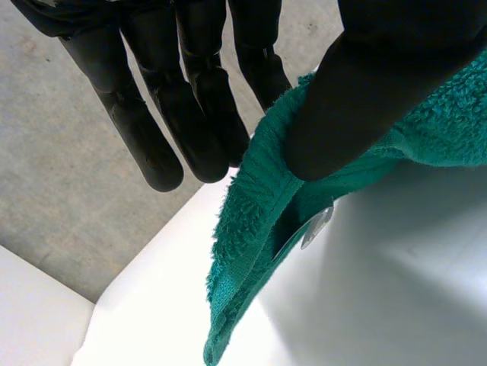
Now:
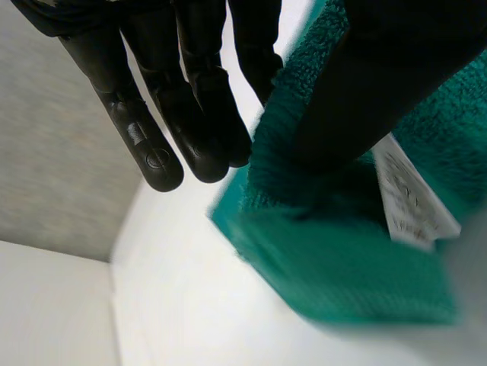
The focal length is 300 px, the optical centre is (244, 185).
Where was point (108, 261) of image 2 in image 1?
[95, 302]
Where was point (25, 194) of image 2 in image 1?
[41, 203]
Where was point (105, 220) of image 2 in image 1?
[108, 255]
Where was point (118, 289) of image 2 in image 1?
[86, 344]
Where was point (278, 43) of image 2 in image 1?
hidden
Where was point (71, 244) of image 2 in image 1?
[64, 269]
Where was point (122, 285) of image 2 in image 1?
[92, 342]
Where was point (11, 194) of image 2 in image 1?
[28, 198]
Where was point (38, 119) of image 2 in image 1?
[85, 134]
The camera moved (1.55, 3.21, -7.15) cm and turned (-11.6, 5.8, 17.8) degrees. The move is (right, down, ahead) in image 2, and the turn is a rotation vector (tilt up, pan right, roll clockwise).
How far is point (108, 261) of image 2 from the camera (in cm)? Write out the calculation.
In image 1: (95, 302)
Lens distortion: small
With the camera's turn undone = (95, 302) rotated by (11.6, -5.8, -17.8) degrees = (102, 284)
Parallax in y = 284 − 261 = 23 px
Pixels from centre = 284 − 185 = 99 px
Depth = (focal length × move down − pixels from centre × move ahead) ÷ parallax = (300 × 3.21 − 99 × (-7.15)) ÷ 23 = (963 − (-707.85)) ÷ 23 = 1670.85 ÷ 23 = 72.6 cm
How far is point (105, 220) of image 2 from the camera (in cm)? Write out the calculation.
In image 1: (108, 255)
Lens distortion: small
With the camera's turn undone = (108, 255) rotated by (11.6, -5.8, -17.8) degrees = (96, 239)
Parallax in y = 239 − 220 = 19 px
Pixels from centre = 239 − 185 = 54 px
Depth = (focal length × move down − pixels from centre × move ahead) ÷ parallax = (300 × 3.21 − 54 × (-7.15)) ÷ 19 = (963 − (-386.1)) ÷ 19 = 1349.1 ÷ 19 = 71.0 cm
